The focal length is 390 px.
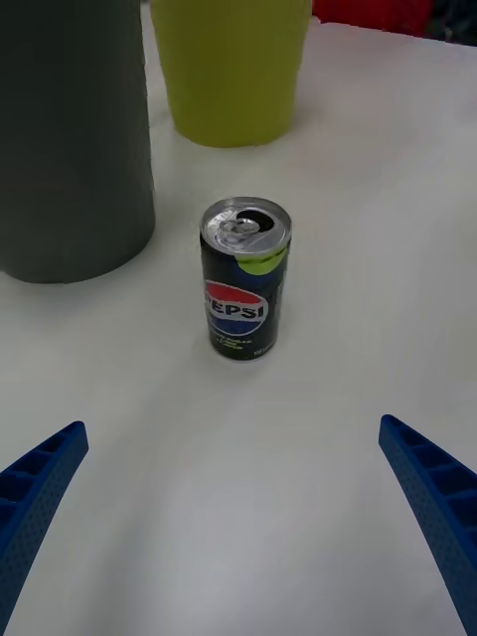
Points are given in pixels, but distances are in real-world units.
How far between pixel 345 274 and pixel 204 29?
0.277m

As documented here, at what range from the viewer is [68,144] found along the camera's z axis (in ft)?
0.815

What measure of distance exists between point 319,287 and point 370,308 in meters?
0.045

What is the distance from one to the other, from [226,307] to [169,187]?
23.9cm

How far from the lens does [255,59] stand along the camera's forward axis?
1.311 ft

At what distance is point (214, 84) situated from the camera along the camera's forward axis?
0.419 meters

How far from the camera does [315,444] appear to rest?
0.246 metres

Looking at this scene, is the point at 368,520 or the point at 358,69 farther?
the point at 358,69

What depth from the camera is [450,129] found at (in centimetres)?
50.9

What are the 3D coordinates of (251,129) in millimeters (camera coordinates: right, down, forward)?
(18, -227, 463)

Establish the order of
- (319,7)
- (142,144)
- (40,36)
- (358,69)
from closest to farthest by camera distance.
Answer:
(40,36) → (142,144) → (358,69) → (319,7)

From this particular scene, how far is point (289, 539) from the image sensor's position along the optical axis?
21.4 cm

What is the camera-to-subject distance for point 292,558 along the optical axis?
8.19 inches

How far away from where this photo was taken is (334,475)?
235mm

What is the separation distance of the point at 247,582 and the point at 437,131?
552mm

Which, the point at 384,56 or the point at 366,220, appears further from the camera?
the point at 384,56

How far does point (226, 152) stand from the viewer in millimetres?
470

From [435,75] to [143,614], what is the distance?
786mm

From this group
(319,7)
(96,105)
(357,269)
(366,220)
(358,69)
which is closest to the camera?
(96,105)

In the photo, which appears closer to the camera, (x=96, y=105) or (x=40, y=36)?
(x=40, y=36)

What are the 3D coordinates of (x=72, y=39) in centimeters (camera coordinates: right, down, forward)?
(-9.1, -15.4, 21.2)

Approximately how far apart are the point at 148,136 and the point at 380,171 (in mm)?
269

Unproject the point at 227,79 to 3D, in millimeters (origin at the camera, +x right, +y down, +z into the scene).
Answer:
(-11, -257, 413)
